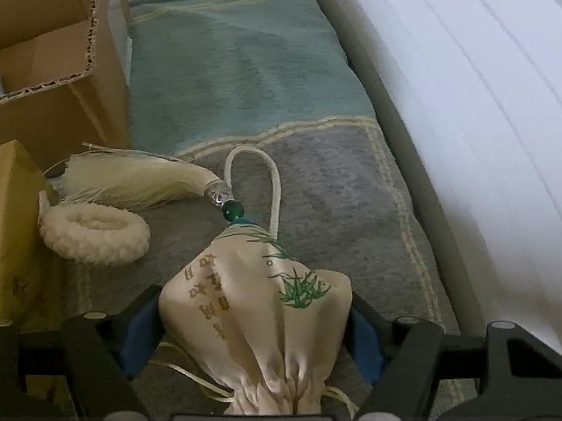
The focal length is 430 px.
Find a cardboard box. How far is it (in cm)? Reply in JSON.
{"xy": [35, 14], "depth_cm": 25.4}
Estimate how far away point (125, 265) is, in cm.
18.4
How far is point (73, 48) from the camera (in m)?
0.26
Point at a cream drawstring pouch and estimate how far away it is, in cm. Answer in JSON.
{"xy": [260, 320], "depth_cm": 11.2}
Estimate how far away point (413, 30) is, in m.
0.19
